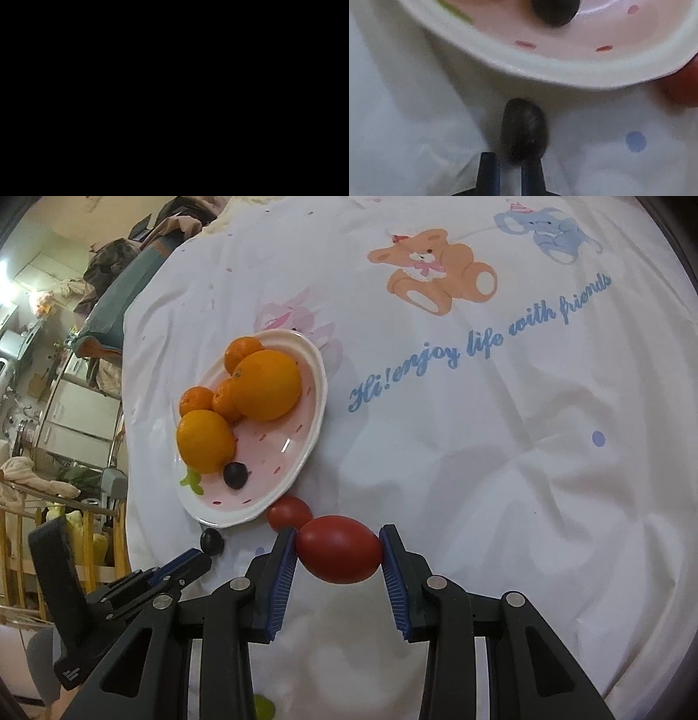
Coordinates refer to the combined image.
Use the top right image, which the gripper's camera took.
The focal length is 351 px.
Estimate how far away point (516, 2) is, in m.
0.164
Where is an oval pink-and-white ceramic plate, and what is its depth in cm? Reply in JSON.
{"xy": [688, 31], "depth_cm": 15.5}
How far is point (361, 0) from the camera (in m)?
0.140
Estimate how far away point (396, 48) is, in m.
0.139
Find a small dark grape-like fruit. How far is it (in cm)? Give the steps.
Pixel: (524, 135)
Endpoints: (500, 131), (548, 131)
Span in the image = 548 - 500 = 48 px
Actual span ≈ 1.8 cm
Depth = focal length × actual span / span in the image = 351 × 1.8 / 48 = 13.2 cm
